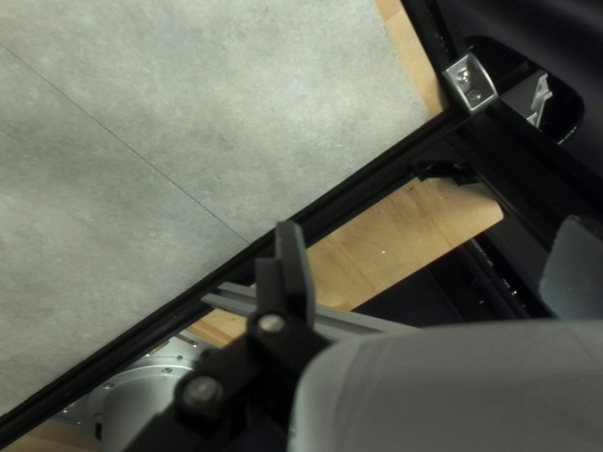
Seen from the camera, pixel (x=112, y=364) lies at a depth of 38.2 centimeters.
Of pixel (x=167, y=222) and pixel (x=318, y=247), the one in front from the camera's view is pixel (x=167, y=222).
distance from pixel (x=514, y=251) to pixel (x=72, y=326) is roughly 45.6 centimeters
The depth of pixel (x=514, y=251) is 52.2 centimeters.
